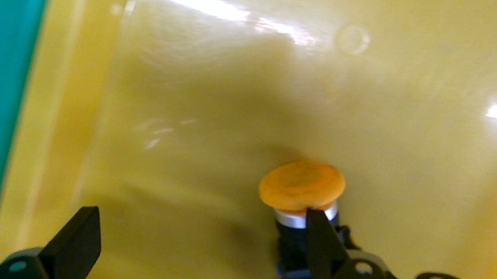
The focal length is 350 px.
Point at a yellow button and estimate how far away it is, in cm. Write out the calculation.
Position in the image: (304, 184)
Edges: (259, 187), (345, 187)
Size in pixels = 345 − 259 = 86 px
Physical size ≈ 3.8 cm
Depth = focal length × physical size ÷ size in pixels = 350 × 3.8 ÷ 86 = 15.5 cm
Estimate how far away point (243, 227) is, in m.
0.184
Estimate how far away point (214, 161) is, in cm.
18.0
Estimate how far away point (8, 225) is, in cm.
15.8
